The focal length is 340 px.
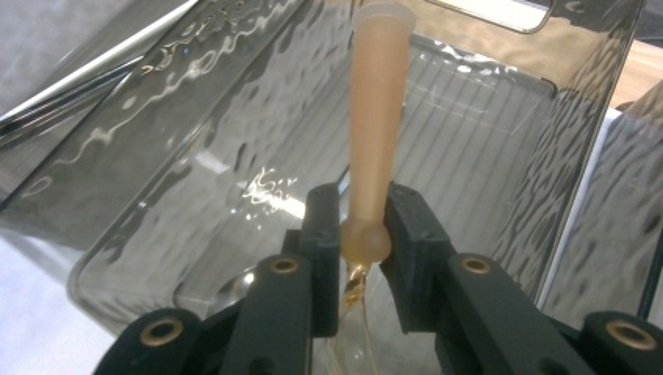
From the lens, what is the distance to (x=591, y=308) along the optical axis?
5.47 inches

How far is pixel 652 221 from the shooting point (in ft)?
0.430

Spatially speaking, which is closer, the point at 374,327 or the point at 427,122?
the point at 374,327

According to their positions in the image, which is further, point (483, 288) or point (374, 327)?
point (374, 327)

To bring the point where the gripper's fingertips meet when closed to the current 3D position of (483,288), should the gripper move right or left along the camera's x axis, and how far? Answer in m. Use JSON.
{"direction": "right", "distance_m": 0.019}

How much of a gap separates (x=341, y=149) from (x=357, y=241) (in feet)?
0.488

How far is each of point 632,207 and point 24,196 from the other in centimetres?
26.9

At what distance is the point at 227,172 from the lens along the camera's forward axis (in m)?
0.192

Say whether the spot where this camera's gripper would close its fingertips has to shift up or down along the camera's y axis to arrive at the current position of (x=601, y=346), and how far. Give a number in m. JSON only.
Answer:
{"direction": "down", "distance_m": 0.018}

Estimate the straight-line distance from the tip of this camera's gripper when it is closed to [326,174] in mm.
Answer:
112

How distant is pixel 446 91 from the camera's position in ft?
0.799

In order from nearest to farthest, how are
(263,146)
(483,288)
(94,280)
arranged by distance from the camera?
(483,288) < (94,280) < (263,146)

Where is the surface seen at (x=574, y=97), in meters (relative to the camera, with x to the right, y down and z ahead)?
(0.139, -0.052, 0.193)

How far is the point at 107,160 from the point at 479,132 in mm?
225

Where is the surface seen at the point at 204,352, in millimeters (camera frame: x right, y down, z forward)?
(-22, 28, 58)

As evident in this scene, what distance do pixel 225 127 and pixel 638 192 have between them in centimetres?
19.4

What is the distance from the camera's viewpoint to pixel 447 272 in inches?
2.70

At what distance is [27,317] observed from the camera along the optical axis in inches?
7.84

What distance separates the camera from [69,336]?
0.194 meters

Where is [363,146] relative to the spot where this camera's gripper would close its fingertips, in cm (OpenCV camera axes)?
(-0.1, -1.7, -3.1)

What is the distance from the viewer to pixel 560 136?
0.180 m

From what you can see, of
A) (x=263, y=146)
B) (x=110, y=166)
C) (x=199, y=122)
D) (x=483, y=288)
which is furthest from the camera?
(x=263, y=146)

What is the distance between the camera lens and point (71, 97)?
259 millimetres

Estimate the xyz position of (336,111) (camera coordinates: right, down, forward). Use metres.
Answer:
(0.004, -0.054, 0.242)

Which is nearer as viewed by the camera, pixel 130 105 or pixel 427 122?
pixel 130 105

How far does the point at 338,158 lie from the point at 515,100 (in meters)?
0.132

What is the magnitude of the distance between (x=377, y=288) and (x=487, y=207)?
0.277ft
